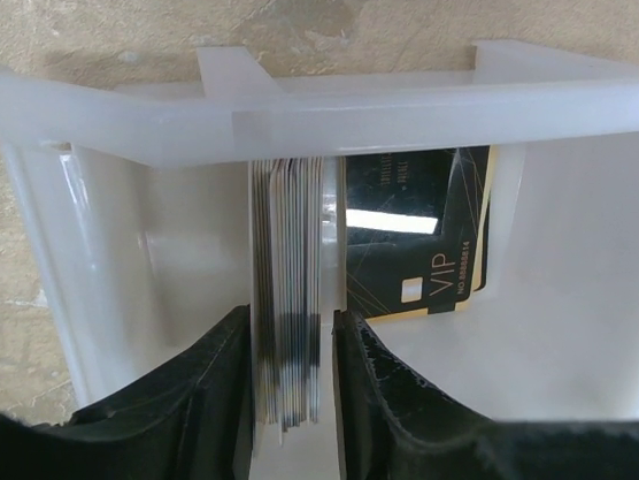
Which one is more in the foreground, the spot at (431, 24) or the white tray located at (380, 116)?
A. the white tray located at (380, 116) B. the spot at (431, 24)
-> A.
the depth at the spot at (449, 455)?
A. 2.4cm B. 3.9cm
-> B.
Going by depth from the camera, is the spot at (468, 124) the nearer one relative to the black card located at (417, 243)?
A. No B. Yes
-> B.
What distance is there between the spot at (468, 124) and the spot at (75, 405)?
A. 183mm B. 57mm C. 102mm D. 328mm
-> A.
